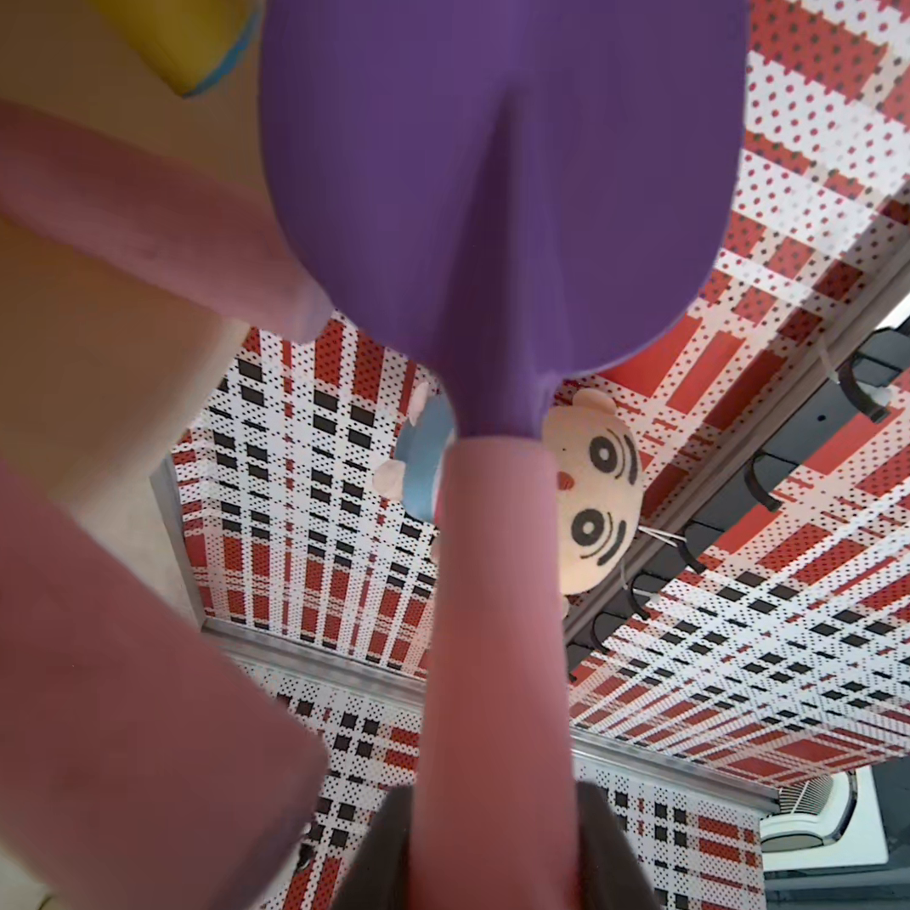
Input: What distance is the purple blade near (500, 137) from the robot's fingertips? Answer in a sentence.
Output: The separation between the fingertips and the purple blade near (500, 137) measures 10.1 cm.
